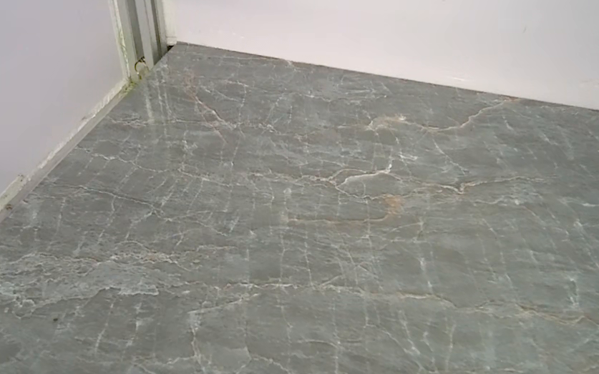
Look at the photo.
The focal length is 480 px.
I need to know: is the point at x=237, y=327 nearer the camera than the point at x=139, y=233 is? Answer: yes
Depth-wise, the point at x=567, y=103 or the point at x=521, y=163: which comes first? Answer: the point at x=521, y=163
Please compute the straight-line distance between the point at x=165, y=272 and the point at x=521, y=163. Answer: 24.8 cm
